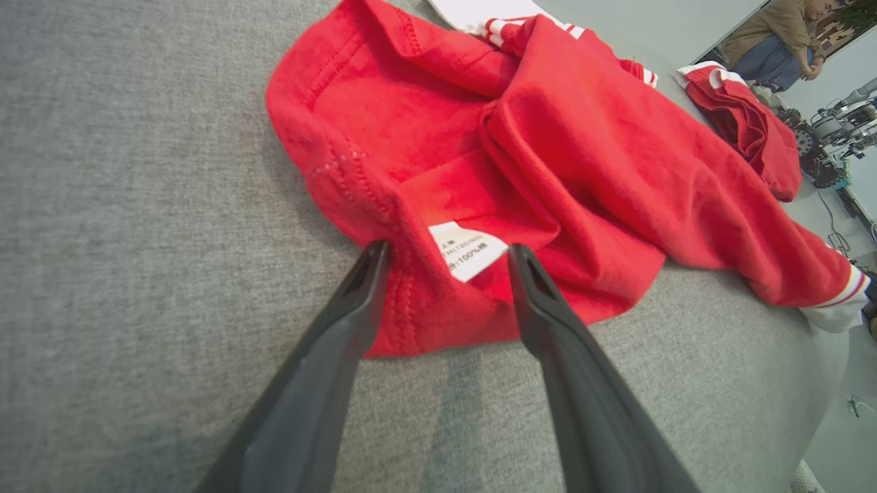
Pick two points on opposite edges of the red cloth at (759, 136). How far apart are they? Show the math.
Physical span ≈ 17.4 cm
Edge pixels: (697, 65), (800, 183)
Span in pixels = sqrt((800 - 697)^2 + (183 - 65)^2) = 157 px
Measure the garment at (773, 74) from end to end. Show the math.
Physical span ≈ 40.5 cm
Edge pixels: (752, 48), (786, 90)
Span in pixels = sqrt((786 - 752)^2 + (90 - 48)^2) = 54 px
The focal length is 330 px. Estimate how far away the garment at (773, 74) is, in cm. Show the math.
Distance from the camera = focal length * physical span / span in pixels = 330 * 40.5 / 54 = 247.5 cm
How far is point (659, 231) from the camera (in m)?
0.151
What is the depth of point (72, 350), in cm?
6.9
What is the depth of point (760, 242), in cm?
20.6
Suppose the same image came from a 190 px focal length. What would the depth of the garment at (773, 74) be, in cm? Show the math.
Distance from the camera = focal length * physical span / span in pixels = 190 * 40.5 / 54 = 142.5 cm
